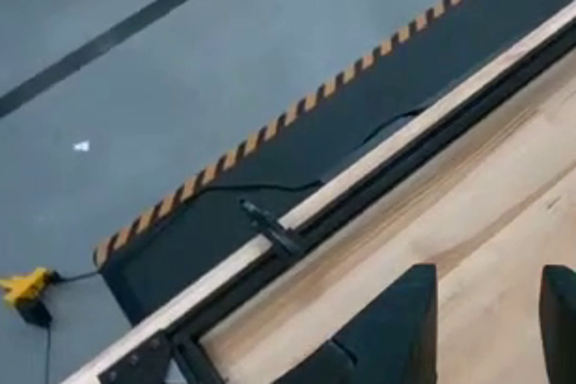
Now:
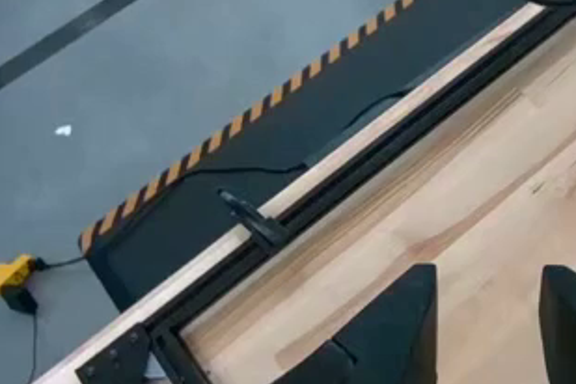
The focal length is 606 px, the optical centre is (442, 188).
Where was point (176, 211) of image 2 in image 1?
[190, 227]
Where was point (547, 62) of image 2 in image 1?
[562, 80]
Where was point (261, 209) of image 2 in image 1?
[282, 221]
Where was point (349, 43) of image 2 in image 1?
[363, 64]
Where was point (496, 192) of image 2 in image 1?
[512, 207]
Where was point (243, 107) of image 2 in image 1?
[258, 126]
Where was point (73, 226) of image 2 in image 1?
[85, 242]
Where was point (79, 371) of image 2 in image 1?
[101, 376]
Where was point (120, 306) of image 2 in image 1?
[134, 319]
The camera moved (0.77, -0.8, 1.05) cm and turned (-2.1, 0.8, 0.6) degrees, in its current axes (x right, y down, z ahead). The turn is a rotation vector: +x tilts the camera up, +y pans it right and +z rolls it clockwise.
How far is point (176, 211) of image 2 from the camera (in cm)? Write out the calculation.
In image 1: (190, 227)
Lens distortion: small
Corrected for the turn = (190, 227) rotated by (2.1, -0.8, -0.6) degrees = (181, 208)
Parallax in x = 181 - 176 = 5 px, too small to triangulate
Depth: about 146.9 cm
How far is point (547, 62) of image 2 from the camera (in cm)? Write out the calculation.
In image 1: (562, 80)
Lens distortion: small
Corrected for the turn = (562, 80) rotated by (2.1, -0.8, -0.6) degrees = (553, 56)
Parallax in x = 553 - 547 = 6 px, too small to triangulate
Depth: about 58.8 cm
